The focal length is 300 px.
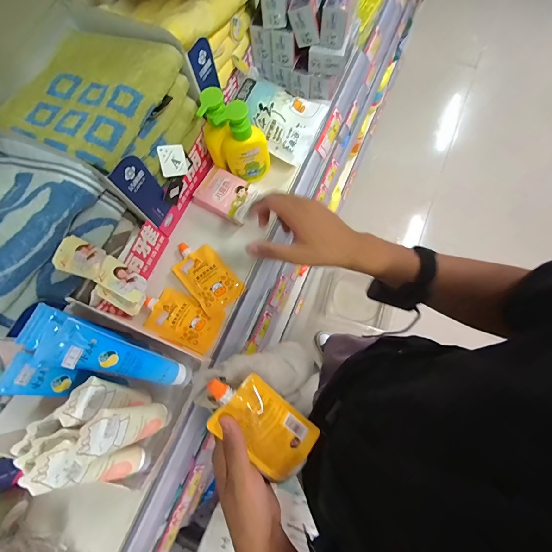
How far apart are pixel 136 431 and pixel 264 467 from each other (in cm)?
14.7

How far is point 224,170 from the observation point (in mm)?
515

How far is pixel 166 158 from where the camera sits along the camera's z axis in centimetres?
42.5

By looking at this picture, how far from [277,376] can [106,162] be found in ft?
1.027

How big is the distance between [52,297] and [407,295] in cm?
44.2

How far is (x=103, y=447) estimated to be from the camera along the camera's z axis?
0.303 metres

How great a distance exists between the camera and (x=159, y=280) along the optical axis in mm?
501

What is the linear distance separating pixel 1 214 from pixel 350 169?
152.4 centimetres

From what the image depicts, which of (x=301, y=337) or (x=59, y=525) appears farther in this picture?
(x=301, y=337)

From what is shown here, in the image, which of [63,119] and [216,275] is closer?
[63,119]

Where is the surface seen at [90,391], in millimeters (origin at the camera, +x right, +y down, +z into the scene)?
(-203, 126, 330)

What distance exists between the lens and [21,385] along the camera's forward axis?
1.052 ft

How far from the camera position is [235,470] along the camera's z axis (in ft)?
0.969

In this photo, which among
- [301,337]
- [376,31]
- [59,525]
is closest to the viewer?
[59,525]

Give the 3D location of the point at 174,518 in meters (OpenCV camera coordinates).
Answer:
(-0.221, 0.531, 0.660)

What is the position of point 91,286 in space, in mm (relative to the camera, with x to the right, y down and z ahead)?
(-243, 14, 399)

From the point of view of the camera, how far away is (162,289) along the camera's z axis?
0.494m

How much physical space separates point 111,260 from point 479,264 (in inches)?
18.94

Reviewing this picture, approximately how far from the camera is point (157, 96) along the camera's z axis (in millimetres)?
373

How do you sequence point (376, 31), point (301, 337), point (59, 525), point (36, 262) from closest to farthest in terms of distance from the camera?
point (36, 262)
point (59, 525)
point (376, 31)
point (301, 337)

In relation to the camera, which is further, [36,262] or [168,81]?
[168,81]

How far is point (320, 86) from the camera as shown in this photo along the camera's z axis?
54.1cm

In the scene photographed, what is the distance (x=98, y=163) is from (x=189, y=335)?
0.833 feet
